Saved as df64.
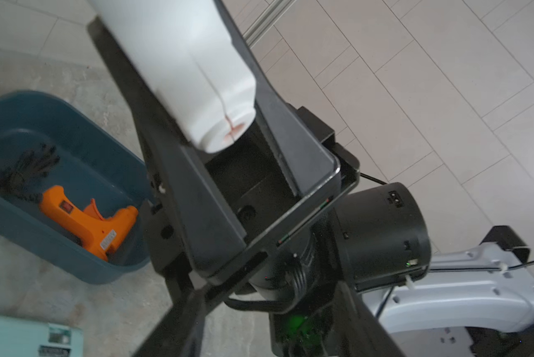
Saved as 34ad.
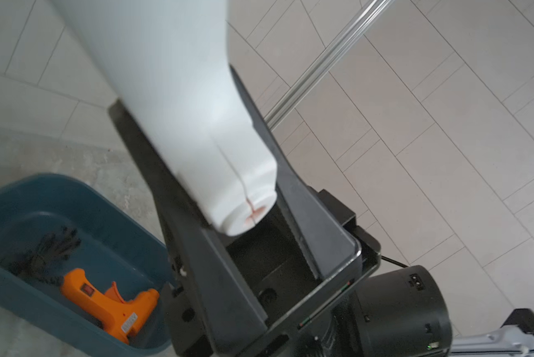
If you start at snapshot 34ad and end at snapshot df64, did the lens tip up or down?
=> down
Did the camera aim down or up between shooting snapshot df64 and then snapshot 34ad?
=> up
